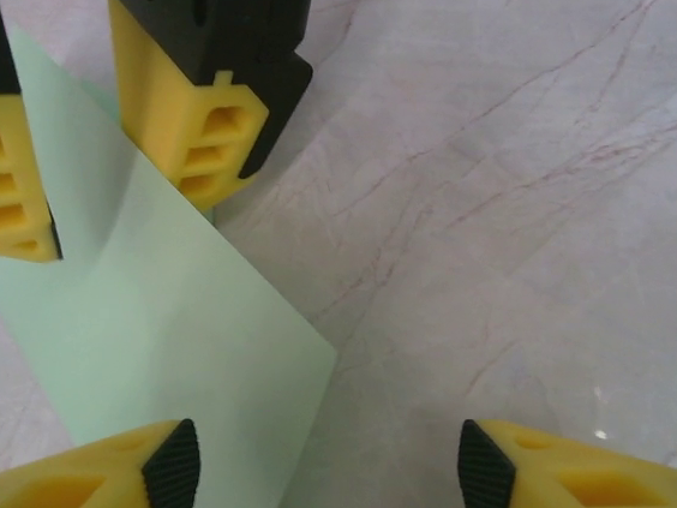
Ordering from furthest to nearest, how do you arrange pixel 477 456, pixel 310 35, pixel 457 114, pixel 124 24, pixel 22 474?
pixel 310 35 > pixel 457 114 > pixel 124 24 > pixel 477 456 > pixel 22 474

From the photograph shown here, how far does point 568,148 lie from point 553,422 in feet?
0.222

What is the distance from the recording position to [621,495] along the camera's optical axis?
6.9 centimetres

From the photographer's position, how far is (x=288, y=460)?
0.119 metres

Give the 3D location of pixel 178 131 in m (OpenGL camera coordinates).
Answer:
(-0.035, 0.027, -0.103)

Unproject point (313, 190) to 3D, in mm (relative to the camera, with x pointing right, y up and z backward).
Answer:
(-8, 20, -147)

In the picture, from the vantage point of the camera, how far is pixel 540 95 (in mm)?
129

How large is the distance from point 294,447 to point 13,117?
3.73 inches

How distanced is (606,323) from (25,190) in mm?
128

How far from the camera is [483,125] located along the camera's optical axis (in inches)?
5.23

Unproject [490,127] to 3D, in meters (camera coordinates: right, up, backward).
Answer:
(0.042, 0.035, -0.132)

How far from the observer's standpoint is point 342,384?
0.125m

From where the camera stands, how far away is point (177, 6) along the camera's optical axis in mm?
87

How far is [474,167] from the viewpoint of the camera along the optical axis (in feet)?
0.427

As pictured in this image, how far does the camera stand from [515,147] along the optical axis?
5.03 inches

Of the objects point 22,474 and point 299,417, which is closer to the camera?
point 22,474

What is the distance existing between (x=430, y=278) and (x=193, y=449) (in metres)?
0.071

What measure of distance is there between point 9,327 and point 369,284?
0.147 metres

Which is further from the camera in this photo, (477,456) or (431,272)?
(431,272)

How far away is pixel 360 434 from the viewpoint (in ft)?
0.393

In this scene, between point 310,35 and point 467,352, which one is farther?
point 310,35

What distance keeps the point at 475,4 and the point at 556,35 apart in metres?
0.027

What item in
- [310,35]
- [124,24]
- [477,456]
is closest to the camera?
[477,456]
